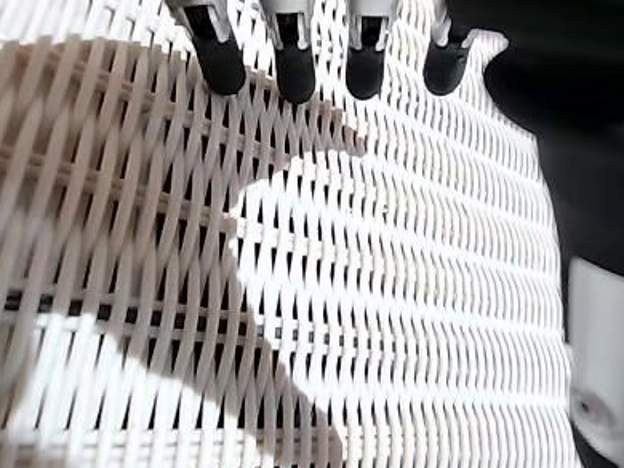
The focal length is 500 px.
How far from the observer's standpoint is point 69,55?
0.373 feet

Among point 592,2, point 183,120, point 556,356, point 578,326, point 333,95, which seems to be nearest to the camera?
point 592,2

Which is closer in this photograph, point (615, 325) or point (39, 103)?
point (615, 325)

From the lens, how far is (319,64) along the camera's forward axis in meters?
0.175

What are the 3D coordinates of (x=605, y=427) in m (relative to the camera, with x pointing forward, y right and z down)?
(0.075, 0.043, 0.028)

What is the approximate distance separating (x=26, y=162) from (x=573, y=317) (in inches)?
4.03

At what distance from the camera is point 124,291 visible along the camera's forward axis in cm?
10.6

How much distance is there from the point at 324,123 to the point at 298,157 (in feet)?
0.063

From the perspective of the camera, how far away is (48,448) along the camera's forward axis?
9.0 cm

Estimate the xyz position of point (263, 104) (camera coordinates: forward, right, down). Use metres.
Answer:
(0.153, -0.015, -0.040)

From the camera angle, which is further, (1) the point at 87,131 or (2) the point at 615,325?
(1) the point at 87,131

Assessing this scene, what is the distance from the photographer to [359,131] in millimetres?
176

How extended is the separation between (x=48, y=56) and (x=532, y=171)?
0.686 feet

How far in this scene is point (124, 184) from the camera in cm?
11.2

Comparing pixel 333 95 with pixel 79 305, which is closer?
pixel 79 305

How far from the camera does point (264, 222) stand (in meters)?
0.140

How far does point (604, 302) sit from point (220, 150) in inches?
3.93

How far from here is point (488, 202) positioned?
213mm

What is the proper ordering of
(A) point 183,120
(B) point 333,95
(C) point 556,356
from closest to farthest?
(A) point 183,120 < (B) point 333,95 < (C) point 556,356

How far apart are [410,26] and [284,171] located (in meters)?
0.107

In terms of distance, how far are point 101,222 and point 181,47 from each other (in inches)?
2.31

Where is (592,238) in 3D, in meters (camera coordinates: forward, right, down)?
(0.062, 0.034, 0.001)

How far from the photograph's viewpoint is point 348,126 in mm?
173
